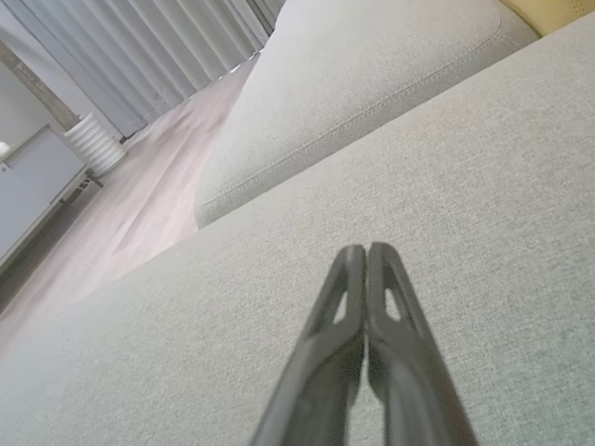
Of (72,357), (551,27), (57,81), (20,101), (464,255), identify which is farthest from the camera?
(57,81)

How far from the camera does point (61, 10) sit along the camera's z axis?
3836mm

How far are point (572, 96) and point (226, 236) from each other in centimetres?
31.9

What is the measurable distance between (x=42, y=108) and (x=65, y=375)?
11.754ft

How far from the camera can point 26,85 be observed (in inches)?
134.73

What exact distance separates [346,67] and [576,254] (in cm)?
56.7

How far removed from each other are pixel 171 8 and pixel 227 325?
3877 mm

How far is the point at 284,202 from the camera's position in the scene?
45.1 cm

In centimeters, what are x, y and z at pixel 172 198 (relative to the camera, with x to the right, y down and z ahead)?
(-52.6, -10.3, 216.3)

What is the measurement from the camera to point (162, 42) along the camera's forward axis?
389.2cm

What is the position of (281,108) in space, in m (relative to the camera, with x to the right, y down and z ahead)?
(-0.024, -0.177, 0.762)

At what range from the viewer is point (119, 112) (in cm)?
425.6

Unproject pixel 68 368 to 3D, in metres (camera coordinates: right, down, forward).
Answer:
(-0.206, 0.132, 0.471)

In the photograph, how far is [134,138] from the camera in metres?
4.187

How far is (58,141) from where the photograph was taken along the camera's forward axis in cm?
319.3

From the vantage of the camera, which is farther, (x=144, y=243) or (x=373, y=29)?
(x=144, y=243)

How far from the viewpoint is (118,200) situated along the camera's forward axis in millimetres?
2727

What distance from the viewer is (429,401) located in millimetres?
65

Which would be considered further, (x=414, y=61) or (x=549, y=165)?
(x=414, y=61)

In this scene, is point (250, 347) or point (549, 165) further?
point (250, 347)

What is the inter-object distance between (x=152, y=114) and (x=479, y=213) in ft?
14.020

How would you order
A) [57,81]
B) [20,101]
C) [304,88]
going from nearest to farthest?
1. [304,88]
2. [20,101]
3. [57,81]

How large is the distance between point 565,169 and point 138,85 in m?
4.251
